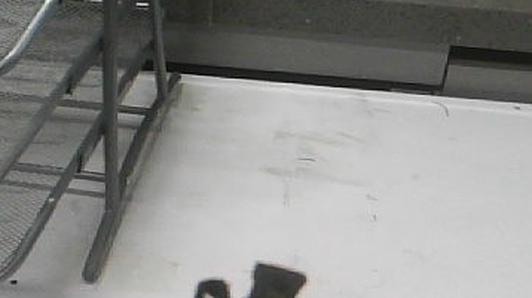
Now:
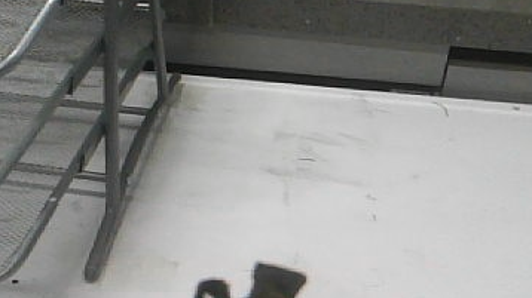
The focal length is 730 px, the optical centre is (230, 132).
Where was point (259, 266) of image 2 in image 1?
[259, 266]
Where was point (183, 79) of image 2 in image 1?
[183, 78]
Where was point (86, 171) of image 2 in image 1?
[85, 171]
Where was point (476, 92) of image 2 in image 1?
[476, 92]
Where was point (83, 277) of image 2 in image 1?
[83, 278]
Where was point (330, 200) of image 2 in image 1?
[330, 200]
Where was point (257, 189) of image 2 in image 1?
[257, 189]
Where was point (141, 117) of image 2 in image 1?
[141, 117]
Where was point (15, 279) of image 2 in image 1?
[14, 280]
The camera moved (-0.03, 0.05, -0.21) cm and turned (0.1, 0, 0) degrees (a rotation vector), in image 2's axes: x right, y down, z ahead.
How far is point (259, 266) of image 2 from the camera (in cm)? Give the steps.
Same point in image 1: (259, 266)
Lens distortion: small
Without the rotation = (259, 266) rotated by (-0.1, 0, 0) degrees = (259, 267)
Disparity in y = 267 - 266 = 1 px, too small to triangulate
Depth by eye ≈ 49.3 cm
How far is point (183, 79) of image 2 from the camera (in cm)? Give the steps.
Same point in image 1: (183, 78)
Lens distortion: small
Without the rotation = (183, 78) rotated by (-0.1, 0, 0) degrees = (183, 79)
Disparity in x = 183 - 183 = 0 px, too small to triangulate
Depth by eye ≈ 71.2 cm
